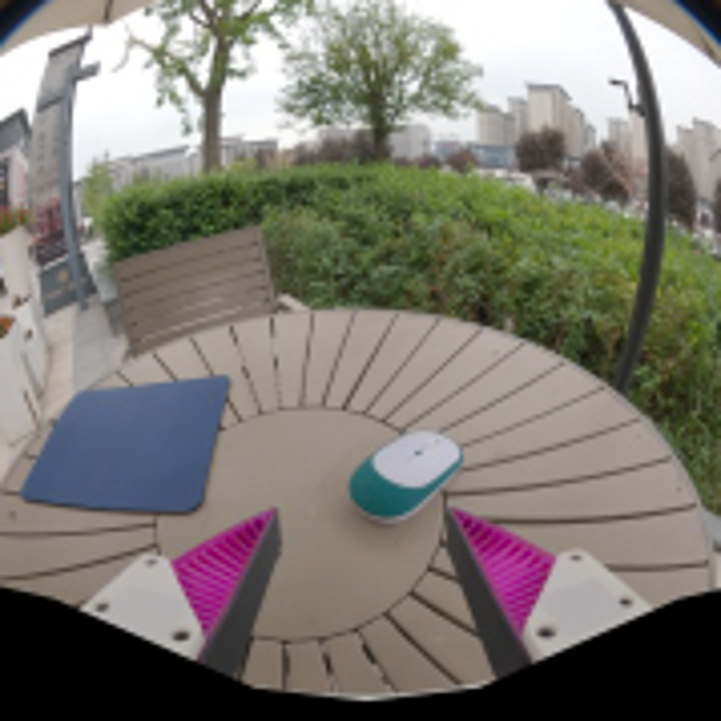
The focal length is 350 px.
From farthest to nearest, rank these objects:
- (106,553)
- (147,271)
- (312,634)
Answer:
(147,271) > (106,553) > (312,634)

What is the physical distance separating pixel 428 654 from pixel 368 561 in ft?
0.26

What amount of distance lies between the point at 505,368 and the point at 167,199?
329.8 centimetres

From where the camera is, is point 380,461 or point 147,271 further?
point 147,271

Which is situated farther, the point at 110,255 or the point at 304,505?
the point at 110,255

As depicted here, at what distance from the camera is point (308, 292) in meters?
2.45

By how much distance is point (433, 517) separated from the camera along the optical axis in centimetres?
24.3

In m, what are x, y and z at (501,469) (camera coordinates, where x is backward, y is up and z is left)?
(-0.279, -0.093, -0.123)

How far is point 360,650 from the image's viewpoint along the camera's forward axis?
15.5cm

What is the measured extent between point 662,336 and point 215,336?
59.30 inches

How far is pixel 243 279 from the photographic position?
3.266 ft

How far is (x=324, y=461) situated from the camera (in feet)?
0.98

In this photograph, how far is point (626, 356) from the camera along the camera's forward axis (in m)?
0.66

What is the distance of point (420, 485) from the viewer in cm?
24.2

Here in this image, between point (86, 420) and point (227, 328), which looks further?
point (227, 328)

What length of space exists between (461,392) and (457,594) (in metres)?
0.23

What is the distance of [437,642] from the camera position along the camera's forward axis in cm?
15.6

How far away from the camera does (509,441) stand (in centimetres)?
31.0

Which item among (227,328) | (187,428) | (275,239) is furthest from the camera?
(275,239)

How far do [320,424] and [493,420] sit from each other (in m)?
0.17

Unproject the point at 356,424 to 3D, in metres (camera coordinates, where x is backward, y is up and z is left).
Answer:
(-0.341, -0.063, 0.004)

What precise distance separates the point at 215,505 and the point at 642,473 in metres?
0.40

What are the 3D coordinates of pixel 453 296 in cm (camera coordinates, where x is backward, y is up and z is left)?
(-176.9, 33.9, -47.8)
